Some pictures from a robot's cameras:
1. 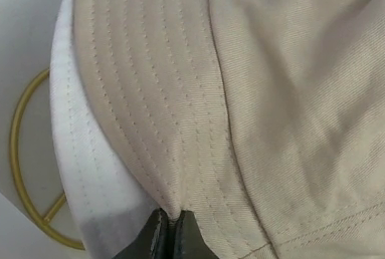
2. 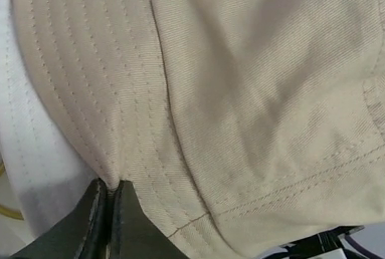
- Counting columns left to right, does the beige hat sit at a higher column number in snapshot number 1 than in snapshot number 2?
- yes
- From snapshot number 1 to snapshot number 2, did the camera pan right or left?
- right
